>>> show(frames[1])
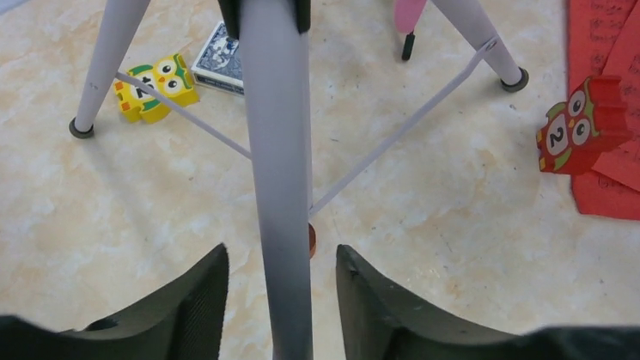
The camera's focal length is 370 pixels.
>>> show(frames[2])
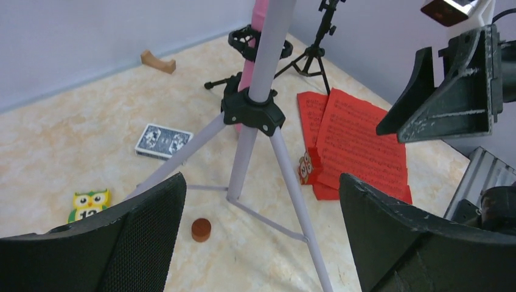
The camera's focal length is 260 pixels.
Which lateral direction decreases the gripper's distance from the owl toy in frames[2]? left
